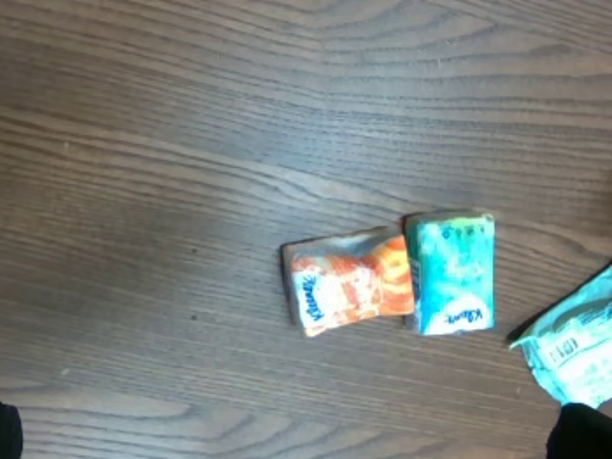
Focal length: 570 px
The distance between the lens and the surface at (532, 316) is 40.6 cm.
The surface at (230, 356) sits 36.7 cm from the camera.
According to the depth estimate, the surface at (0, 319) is 33.6 cm from the camera.
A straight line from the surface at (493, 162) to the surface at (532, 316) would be 11.3 cm long.
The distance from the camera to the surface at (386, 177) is 37.2 cm.
